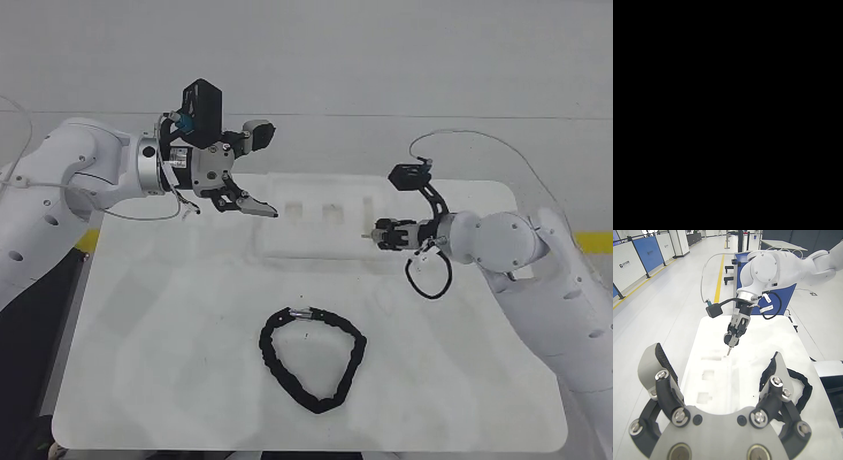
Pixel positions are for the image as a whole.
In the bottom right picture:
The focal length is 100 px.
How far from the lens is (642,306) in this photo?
2.080 m

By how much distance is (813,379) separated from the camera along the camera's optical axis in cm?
44.6

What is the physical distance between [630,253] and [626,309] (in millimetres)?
1914

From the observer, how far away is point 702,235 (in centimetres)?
596.4

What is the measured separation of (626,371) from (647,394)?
469 mm

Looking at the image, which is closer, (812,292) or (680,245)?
(812,292)

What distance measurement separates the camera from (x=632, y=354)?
126.9 cm

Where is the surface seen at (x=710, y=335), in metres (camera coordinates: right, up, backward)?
(-0.102, 0.056, -0.625)

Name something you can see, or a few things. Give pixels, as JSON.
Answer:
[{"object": "key", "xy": [729, 351]}]

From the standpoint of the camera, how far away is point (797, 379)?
0.445 meters

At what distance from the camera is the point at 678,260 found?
4.663 metres

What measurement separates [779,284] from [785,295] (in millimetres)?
1040

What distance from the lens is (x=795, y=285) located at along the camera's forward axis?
3.598 feet

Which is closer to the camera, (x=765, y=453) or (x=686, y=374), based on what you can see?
(x=765, y=453)

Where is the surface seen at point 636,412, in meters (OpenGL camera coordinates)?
(-0.847, -0.631, -0.843)

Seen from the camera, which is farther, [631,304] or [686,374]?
[631,304]

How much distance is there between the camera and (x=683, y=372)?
1101 millimetres

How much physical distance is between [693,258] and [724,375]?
618.9 cm
